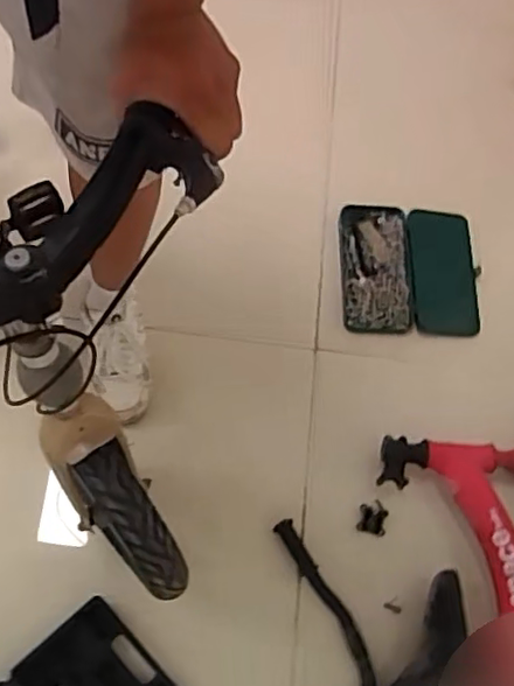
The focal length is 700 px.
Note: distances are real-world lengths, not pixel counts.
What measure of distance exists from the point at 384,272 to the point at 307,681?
69.7 centimetres

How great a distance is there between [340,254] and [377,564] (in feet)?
1.795

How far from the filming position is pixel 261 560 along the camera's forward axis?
107.2 cm

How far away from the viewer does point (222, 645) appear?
1.023 metres

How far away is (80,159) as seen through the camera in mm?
727

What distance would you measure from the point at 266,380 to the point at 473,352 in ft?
1.248

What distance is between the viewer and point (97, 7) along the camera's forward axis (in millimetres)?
564

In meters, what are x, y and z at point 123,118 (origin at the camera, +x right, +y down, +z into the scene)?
(-0.113, -0.183, 0.595)

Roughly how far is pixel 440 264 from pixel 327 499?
48.6 centimetres

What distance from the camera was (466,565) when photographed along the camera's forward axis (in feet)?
3.444

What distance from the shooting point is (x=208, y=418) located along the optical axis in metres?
1.188

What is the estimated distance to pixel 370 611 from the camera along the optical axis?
40.51 inches

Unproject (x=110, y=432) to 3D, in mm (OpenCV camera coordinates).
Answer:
(-178, 110, 817)

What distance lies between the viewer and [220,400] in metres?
1.200

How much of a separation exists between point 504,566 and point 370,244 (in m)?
0.591

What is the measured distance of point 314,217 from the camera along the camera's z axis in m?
1.310

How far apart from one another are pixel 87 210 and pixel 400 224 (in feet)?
2.783

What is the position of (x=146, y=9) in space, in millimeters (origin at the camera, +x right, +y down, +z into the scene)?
(-88, -255, 566)
